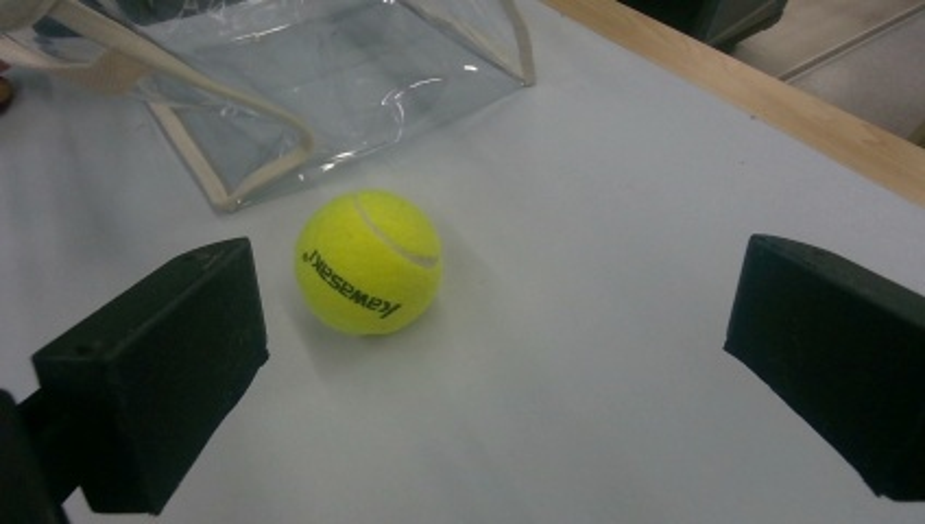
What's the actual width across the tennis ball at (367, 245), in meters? 0.061 m
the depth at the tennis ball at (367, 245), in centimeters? 19.3 cm
